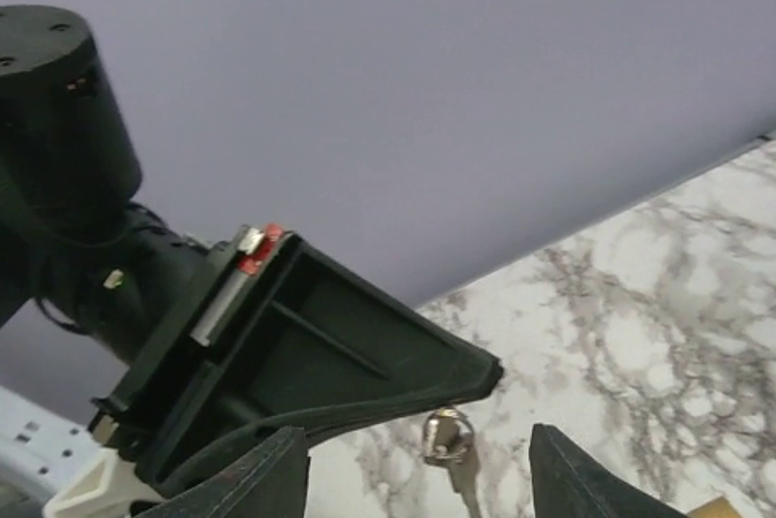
Find: distance between gripper tips and the silver key at 448,434.
a) 7 centimeters
b) 10 centimeters
c) 4 centimeters
Answer:
a
